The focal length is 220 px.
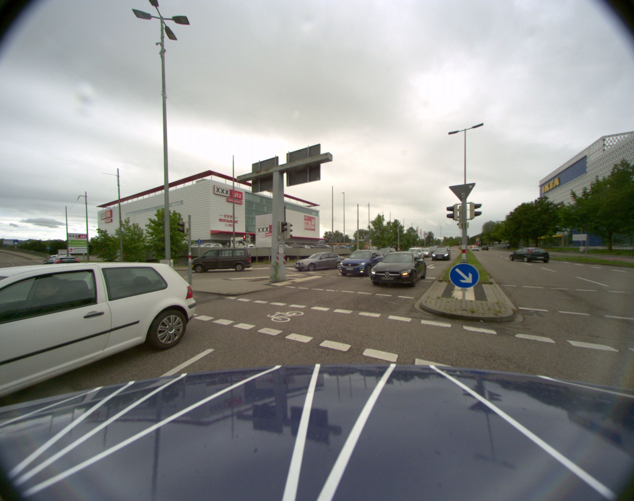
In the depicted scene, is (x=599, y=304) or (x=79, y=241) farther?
(x=79, y=241)

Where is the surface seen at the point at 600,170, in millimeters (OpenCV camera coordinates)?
(82570, -23969, 65028)

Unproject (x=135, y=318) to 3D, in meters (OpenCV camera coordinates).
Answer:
(-2.60, 0.92, 3.16)

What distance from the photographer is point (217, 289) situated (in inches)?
408

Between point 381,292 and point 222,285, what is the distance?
26.0ft

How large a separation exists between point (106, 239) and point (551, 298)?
60560 millimetres

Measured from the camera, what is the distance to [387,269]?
9.63m

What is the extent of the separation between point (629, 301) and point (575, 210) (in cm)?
5650

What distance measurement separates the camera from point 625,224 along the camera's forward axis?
37.6 meters

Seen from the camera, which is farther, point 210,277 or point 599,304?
point 210,277

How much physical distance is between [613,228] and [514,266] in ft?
155

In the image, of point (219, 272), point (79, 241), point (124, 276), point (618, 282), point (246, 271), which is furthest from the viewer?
point (79, 241)

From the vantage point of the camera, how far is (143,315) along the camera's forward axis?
3264 millimetres

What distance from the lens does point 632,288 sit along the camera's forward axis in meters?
8.64

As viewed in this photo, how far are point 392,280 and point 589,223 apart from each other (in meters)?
54.1

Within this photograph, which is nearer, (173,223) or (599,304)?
(599,304)

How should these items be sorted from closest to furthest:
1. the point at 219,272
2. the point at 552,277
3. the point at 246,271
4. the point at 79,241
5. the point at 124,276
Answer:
the point at 124,276 → the point at 552,277 → the point at 219,272 → the point at 246,271 → the point at 79,241

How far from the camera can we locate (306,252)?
3733 centimetres

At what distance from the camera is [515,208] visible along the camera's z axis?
69.5 metres

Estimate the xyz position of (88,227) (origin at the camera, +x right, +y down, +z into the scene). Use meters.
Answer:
(-36.74, -4.00, 35.62)

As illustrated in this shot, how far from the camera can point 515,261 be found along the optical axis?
23.3 metres

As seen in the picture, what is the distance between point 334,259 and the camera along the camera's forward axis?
18.4 metres

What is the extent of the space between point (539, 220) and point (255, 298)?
8304 centimetres
